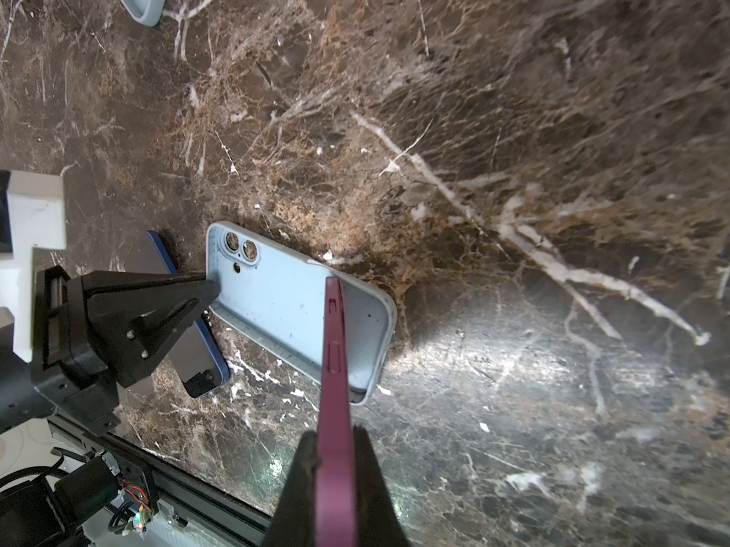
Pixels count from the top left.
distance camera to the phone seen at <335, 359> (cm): 9.7
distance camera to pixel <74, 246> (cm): 34.7
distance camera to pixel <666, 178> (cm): 12.1
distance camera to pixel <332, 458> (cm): 6.8
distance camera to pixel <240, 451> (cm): 27.9
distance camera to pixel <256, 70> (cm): 18.3
